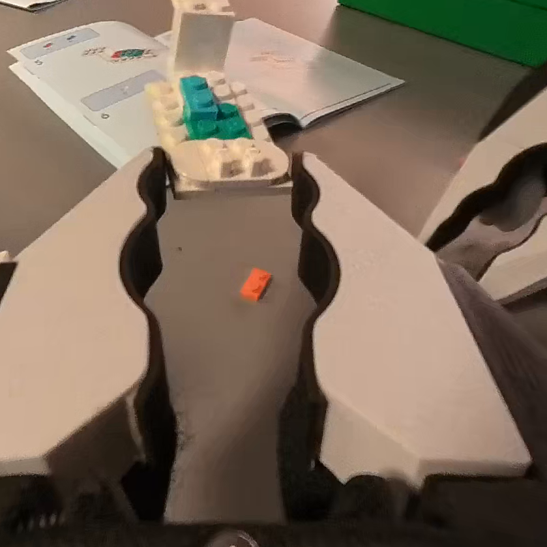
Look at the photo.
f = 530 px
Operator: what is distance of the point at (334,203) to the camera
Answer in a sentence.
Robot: The distance from the camera to the point at (334,203) is 4.4 inches.
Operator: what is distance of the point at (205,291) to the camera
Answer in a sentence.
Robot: The camera sees the point at (205,291) at a depth of 9.1 inches.
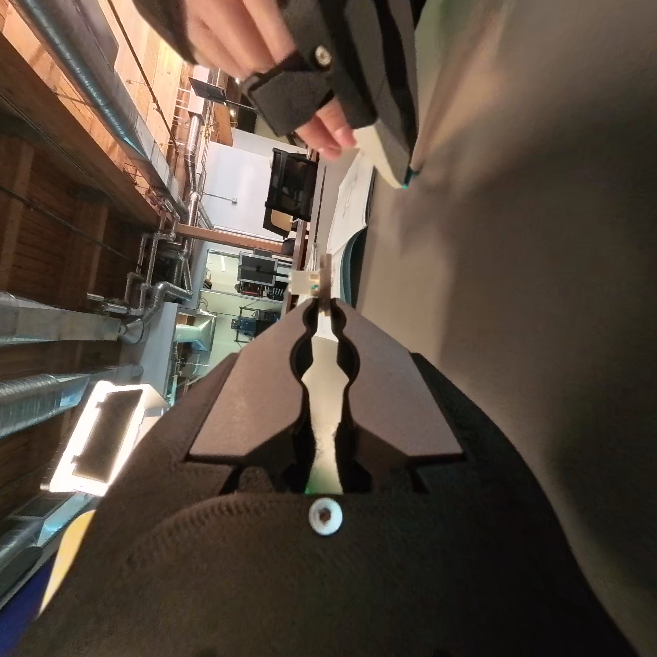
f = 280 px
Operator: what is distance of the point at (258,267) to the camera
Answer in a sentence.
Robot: The distance from the camera to the point at (258,267) is 89.2 inches.
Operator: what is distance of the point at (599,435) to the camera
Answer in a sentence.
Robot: The camera sees the point at (599,435) at a depth of 2.8 inches.
